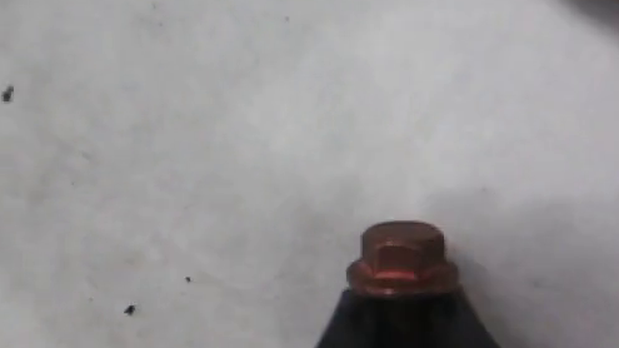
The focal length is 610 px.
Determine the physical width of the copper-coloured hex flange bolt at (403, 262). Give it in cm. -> 1.5 cm
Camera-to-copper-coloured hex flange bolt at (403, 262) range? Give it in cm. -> 10.1 cm
